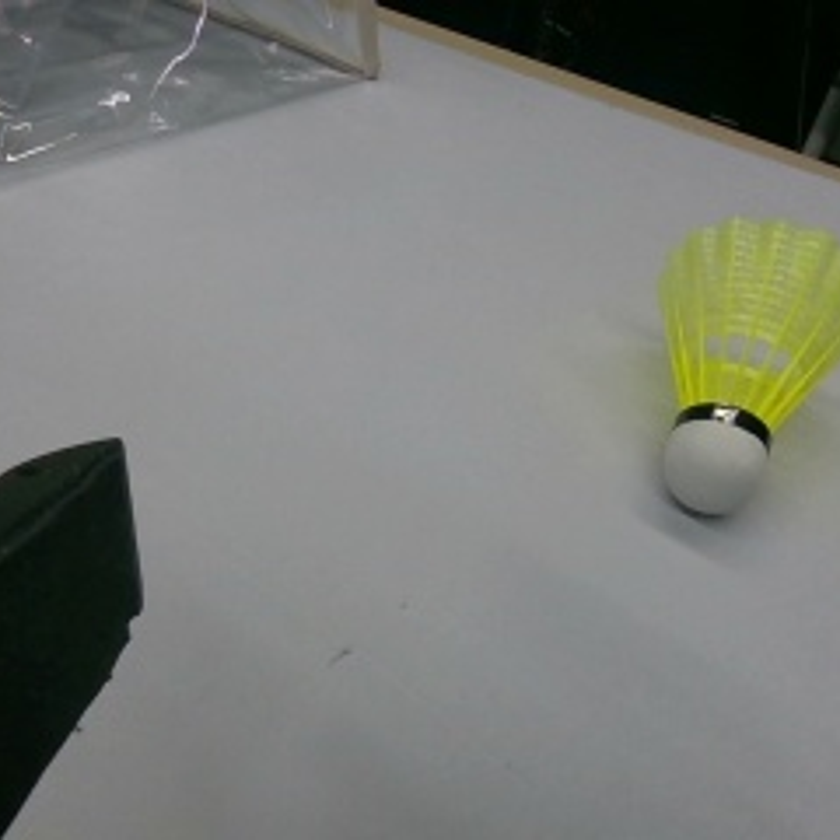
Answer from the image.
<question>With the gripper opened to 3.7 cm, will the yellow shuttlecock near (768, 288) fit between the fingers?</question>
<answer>No.</answer>
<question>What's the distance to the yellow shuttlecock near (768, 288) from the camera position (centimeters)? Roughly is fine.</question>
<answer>21 cm.</answer>
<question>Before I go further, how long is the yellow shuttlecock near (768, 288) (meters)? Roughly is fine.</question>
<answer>0.07 m.</answer>
